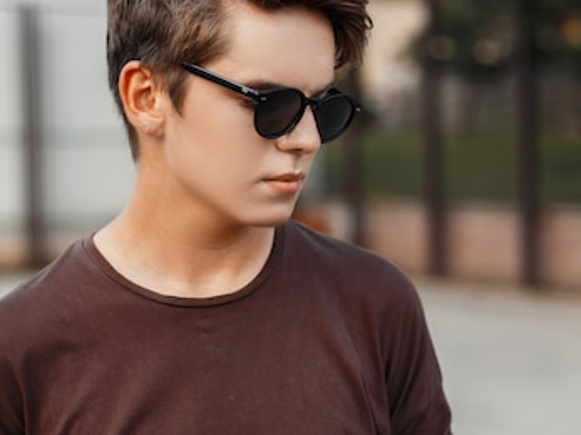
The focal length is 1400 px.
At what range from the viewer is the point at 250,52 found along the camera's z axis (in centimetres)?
157

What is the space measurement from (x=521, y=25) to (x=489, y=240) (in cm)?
239

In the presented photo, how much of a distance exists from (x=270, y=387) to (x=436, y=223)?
14554 millimetres

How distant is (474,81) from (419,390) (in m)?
14.6

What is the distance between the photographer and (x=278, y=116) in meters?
1.57

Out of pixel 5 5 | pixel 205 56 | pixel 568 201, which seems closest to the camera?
pixel 205 56

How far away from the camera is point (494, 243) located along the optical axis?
15395 millimetres

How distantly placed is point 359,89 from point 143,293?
1661 cm

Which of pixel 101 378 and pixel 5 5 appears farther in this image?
pixel 5 5

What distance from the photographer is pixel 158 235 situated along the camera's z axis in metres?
1.69

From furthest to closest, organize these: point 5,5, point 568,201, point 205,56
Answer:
point 5,5, point 568,201, point 205,56

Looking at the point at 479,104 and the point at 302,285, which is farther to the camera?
the point at 479,104

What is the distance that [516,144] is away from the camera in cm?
1508

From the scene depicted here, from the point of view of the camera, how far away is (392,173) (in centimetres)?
1744

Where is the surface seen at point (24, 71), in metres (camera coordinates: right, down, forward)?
(-3.49, -1.92, 18.34)

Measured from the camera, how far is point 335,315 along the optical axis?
168cm

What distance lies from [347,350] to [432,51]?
14.8m

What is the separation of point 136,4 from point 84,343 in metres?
0.40

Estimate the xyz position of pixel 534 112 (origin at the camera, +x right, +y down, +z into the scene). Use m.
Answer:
(2.62, -1.12, 15.04)

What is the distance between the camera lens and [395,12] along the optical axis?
879 inches

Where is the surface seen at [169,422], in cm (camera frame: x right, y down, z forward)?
(-14, 23, 159)

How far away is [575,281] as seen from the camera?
46.8 feet
